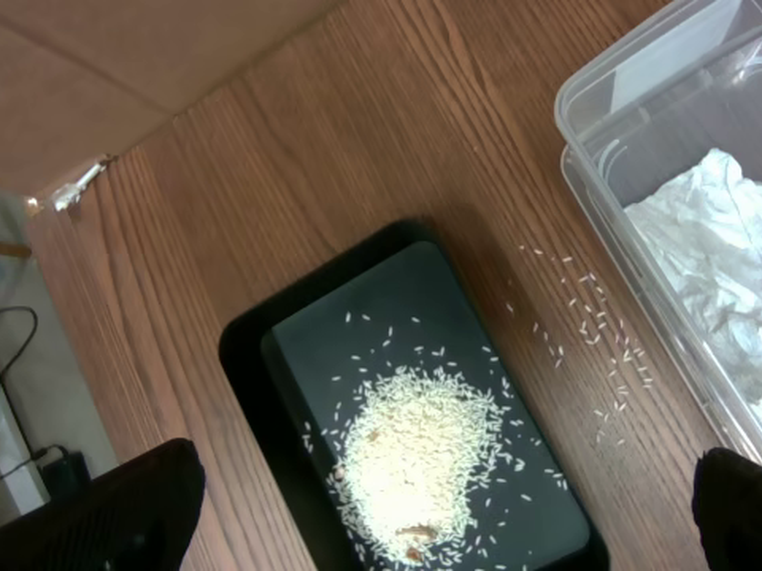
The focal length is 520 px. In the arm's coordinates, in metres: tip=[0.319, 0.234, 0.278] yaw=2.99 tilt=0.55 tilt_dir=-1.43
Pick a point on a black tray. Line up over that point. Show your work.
Black tray: at (292, 341)
Going straight down, the gripper lands at: (518, 360)
Error right in the image: about -0.178 m
Error up in the image: about 0.010 m
Image right, in the arm's axes = (cos(yaw), sin(yaw)) = (cos(2.99), sin(2.99)) = (-0.989, 0.151)
Image up, in the arm's axes = (-sin(yaw), cos(yaw)) = (-0.151, -0.989)
Move = error right * image right + error up * image up = -0.178 * (-0.989, 0.151) + 0.010 * (-0.151, -0.989) = (0.175, -0.037) m
New position = tip + move = (0.319, 0.234) + (0.175, -0.037) = (0.494, 0.197) m
Distance to move = sqrt(0.175^2 + (-0.037)^2) = 0.179 m
Lined up to begin with (within 0.02 m)? 0.179 >= 0.02, so no
